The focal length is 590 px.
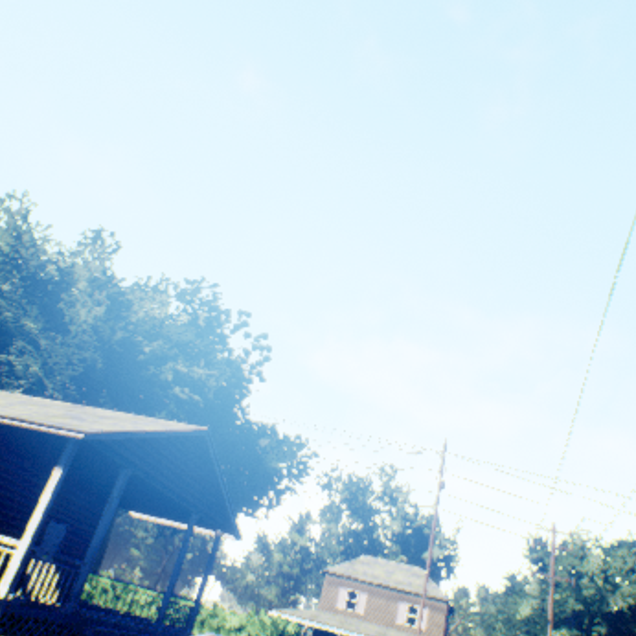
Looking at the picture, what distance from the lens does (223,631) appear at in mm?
37912

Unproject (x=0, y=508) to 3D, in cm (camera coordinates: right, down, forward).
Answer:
(-982, 592, 1829)

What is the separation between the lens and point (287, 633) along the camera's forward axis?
133ft

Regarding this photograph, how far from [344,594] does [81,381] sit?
34728 millimetres

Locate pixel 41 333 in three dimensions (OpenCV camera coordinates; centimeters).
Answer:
(-3026, 181, 6441)

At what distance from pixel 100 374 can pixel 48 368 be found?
208 inches

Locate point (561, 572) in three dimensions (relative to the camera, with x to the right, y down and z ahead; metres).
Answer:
(31.41, 32.93, 76.17)

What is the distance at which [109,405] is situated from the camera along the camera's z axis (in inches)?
2416

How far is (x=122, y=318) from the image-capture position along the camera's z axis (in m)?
67.8

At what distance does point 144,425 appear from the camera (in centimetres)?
1661

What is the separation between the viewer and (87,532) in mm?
22452

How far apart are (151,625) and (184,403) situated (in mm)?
46961

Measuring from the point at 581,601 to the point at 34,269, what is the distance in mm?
82197

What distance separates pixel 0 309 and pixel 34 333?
519cm

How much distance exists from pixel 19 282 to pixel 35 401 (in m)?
54.5

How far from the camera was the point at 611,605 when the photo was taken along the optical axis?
252ft

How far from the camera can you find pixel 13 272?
214ft

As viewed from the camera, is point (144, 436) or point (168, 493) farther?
point (168, 493)

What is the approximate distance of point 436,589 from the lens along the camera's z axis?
48.6 metres
